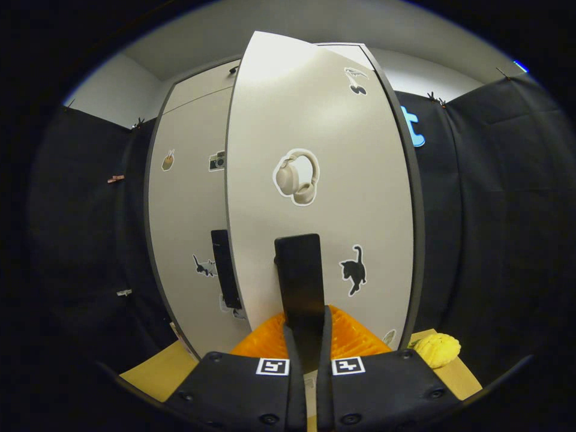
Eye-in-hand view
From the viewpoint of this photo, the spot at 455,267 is 63.6 cm away.
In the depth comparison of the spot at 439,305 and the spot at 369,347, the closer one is the spot at 369,347.
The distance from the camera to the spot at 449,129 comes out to 65.0 cm.
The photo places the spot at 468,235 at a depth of 60.3 cm.
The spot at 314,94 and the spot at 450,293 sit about 108.0 cm from each other.
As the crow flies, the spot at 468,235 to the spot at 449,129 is 64.9 cm.
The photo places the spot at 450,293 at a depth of 62.4 cm.
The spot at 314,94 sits 15.8 cm from the camera.
